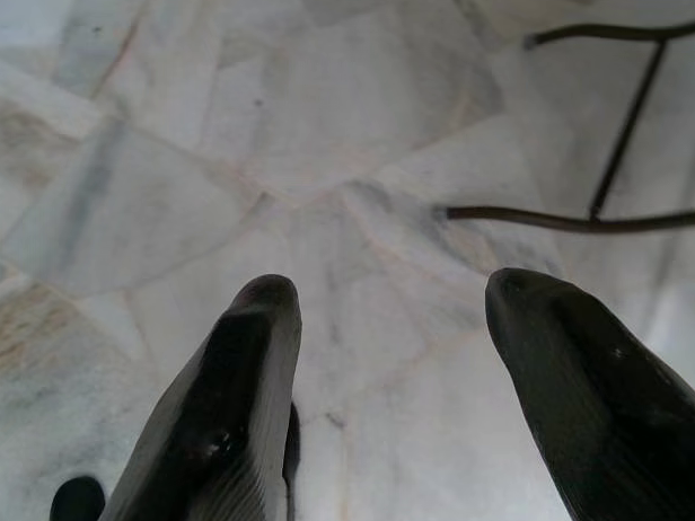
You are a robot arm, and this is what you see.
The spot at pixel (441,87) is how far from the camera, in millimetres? about 864 millimetres
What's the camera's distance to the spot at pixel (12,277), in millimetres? about 746 millimetres
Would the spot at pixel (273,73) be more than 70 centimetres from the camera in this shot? yes
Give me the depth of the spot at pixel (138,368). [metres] about 0.698 metres
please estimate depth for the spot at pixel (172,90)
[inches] about 34.0 inches
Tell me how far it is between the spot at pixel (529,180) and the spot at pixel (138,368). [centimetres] about 73.1 centimetres
